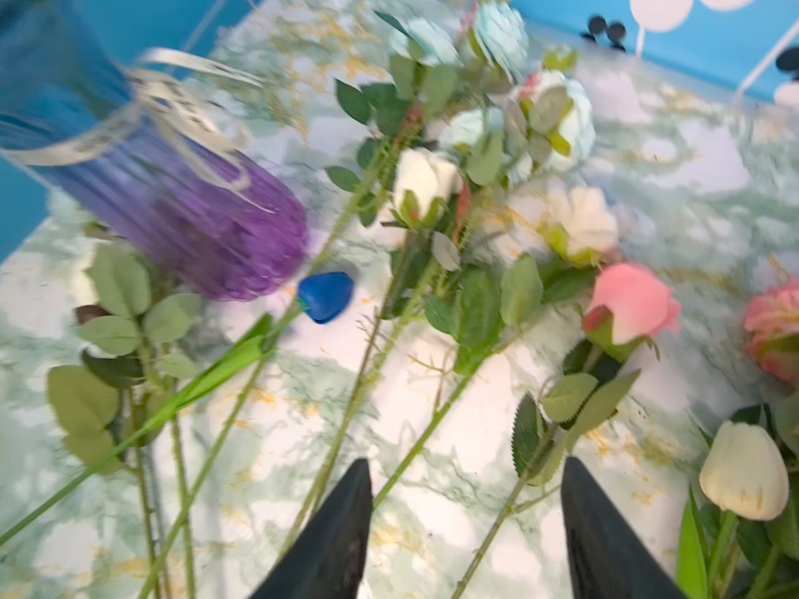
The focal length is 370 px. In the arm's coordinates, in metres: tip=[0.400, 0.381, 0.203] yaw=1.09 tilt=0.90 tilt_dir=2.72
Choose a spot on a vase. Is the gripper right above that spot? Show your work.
Vase: at (20, 84)
Spot straight below the gripper: (478, 462)
Offset right in the image ≈ -0.173 m
Offset up in the image ≈ 0.127 m
Image right, in the arm's axes = (cos(yaw), sin(yaw)) = (cos(1.09), sin(1.09)) = (0.462, 0.887)
Image up, in the arm's axes = (-sin(yaw), cos(yaw)) = (-0.887, 0.462)
Move = offset right · image right + offset up · image up = -0.173 · (0.462, 0.887) + 0.127 · (-0.887, 0.462) = (-0.193, -0.095) m
Target = tip + move = (0.400, 0.381) + (-0.193, -0.095) = (0.207, 0.286) m
Distance to move = √((-0.193)² + (-0.095)²) = 0.215 m
Lined up (within 0.02 m)? 0.215 ≥ 0.02, so no
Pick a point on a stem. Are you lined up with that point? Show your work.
Stem: at (766, 571)
Spot straight below the gripper: (478, 462)
Offset right in the image ≈ 0.158 m
Offset up in the image ≈ -0.050 m
Image right, in the arm's axes = (cos(yaw), sin(yaw)) = (cos(1.09), sin(1.09)) = (0.462, 0.887)
Image up, in the arm's axes = (-sin(yaw), cos(yaw)) = (-0.887, 0.462)
Move = offset right · image right + offset up · image up = 0.158 · (0.462, 0.887) + (-0.050) · (-0.887, 0.462) = (0.117, 0.117) m
Target = tip + move = (0.400, 0.381) + (0.117, 0.117) = (0.517, 0.498) m
Distance to move = √(0.117² + 0.117²) = 0.165 m
Lined up (within 0.02 m)? 0.165 ≥ 0.02, so no
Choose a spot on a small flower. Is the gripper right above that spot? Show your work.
Small flower: at (744, 480)
Spot straight below the gripper: (478, 462)
Offset right in the image ≈ 0.137 m
Offset up in the image ≈ -0.006 m
Image right, in the arm's axes = (cos(yaw), sin(yaw)) = (cos(1.09), sin(1.09)) = (0.462, 0.887)
Image up, in the arm's axes = (-sin(yaw), cos(yaw)) = (-0.887, 0.462)
Move = offset right · image right + offset up · image up = 0.137 · (0.462, 0.887) + (-0.006) · (-0.887, 0.462) = (0.069, 0.119) m
Target = tip + move = (0.400, 0.381) + (0.069, 0.119) = (0.469, 0.500) m
Distance to move = √(0.069² + 0.119²) = 0.138 m
Lined up (within 0.02 m)? 0.138 ≥ 0.02, so no
